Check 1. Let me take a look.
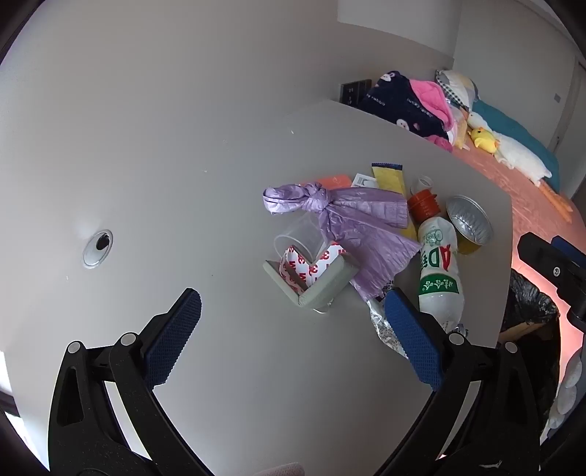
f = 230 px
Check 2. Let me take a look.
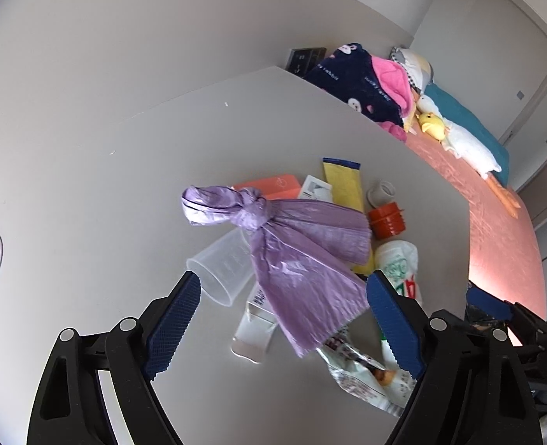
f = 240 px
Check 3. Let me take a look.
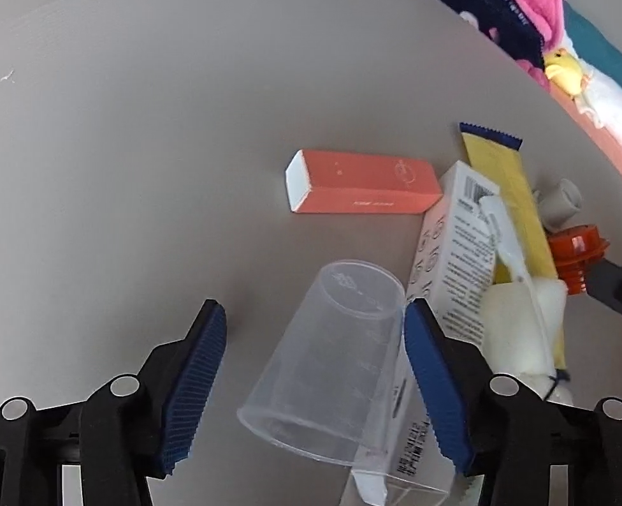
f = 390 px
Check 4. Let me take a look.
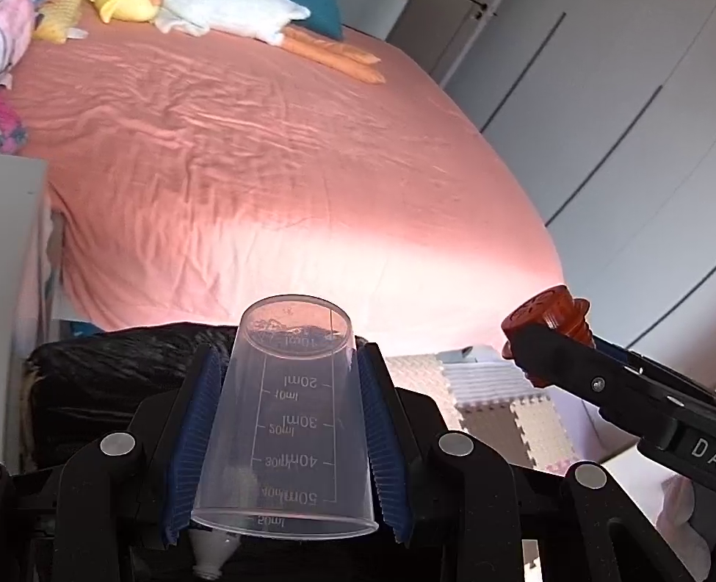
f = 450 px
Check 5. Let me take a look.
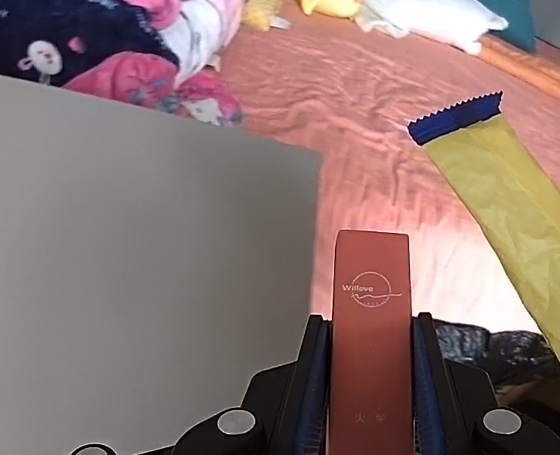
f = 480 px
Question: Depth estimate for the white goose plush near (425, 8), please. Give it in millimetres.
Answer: 1350 mm.

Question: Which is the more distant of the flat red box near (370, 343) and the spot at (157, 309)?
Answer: The spot at (157, 309).

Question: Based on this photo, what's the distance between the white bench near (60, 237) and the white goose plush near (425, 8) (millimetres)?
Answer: 1405 mm.

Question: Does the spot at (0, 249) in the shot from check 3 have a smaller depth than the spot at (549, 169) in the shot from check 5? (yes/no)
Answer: Yes.

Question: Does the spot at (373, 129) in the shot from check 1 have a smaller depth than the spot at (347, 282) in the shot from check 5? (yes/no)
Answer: No.

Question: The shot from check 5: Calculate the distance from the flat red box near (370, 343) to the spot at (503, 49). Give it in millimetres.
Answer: 1693 mm.

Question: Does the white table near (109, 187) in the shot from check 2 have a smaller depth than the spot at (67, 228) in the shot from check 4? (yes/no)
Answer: Yes.

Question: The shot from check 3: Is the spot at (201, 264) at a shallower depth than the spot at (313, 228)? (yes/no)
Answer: Yes.

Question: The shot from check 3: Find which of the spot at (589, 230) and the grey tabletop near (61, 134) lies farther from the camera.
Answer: The spot at (589, 230).

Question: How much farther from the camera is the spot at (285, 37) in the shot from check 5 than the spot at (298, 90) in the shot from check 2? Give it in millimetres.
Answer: 763 mm.

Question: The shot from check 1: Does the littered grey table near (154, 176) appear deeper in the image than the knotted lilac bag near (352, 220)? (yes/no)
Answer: Yes.

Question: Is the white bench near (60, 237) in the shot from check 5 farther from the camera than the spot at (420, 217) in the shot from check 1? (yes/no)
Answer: Yes.

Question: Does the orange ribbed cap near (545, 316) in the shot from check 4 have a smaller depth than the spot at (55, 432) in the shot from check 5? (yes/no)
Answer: Yes.

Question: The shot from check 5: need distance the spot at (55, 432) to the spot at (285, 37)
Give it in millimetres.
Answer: 1116 mm.

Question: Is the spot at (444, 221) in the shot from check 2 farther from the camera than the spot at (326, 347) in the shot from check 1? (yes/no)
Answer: Yes.

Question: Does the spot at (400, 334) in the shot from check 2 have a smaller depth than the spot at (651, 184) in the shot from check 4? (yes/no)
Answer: Yes.

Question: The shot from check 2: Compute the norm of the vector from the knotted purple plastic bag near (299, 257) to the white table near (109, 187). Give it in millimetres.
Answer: 191 mm.

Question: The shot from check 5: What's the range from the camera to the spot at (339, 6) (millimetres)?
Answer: 1289 mm.

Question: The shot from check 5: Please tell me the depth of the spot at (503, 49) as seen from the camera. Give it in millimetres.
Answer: 1473 mm.

